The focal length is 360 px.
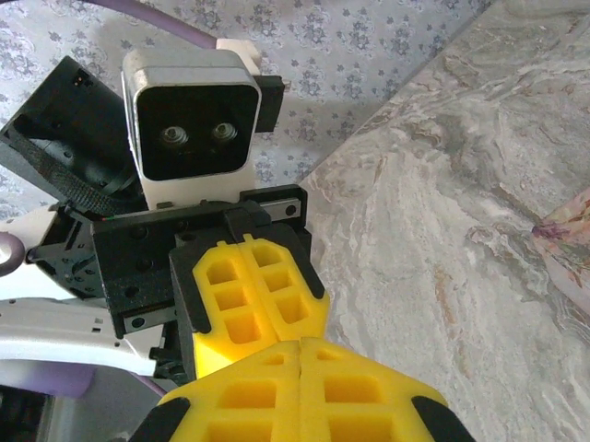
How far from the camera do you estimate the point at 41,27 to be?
467mm

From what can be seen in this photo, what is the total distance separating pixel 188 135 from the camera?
13.0 centimetres

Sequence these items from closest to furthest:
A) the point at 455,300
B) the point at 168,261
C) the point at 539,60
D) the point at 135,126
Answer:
the point at 135,126 < the point at 168,261 < the point at 455,300 < the point at 539,60

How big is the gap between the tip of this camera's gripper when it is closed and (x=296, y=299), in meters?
0.039

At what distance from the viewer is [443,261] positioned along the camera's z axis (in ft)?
1.348

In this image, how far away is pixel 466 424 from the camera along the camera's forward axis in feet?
1.035

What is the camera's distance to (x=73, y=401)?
0.744 metres

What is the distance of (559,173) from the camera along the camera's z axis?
1.256 feet

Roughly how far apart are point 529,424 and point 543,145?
0.296 meters

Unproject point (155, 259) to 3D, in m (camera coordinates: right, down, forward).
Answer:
(-0.060, 0.016, 0.152)

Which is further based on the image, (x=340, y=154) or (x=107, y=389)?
(x=107, y=389)

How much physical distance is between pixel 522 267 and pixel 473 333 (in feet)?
0.271

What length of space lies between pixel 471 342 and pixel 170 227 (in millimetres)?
321

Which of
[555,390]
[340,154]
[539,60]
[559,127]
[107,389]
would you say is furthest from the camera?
[107,389]

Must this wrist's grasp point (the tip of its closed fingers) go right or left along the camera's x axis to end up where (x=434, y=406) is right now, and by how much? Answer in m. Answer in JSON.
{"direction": "right", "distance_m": 0.022}

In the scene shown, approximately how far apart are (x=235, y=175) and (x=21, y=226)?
0.707 feet

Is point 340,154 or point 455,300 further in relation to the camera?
point 340,154

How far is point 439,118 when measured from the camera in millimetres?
535

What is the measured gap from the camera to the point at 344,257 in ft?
1.657

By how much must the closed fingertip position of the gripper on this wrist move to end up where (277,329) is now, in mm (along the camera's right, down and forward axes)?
(-7, 0, 26)

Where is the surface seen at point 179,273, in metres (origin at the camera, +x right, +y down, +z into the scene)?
(-0.042, 0.019, 0.129)

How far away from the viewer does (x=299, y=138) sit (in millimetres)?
691

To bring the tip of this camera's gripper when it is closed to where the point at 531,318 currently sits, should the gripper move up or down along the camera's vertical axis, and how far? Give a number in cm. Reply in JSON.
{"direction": "down", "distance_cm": 5.4}

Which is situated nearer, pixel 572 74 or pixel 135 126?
pixel 135 126

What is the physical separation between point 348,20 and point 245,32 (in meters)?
0.177

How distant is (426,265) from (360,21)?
1.441 feet

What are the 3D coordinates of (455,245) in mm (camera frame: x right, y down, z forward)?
(183, 28, 411)
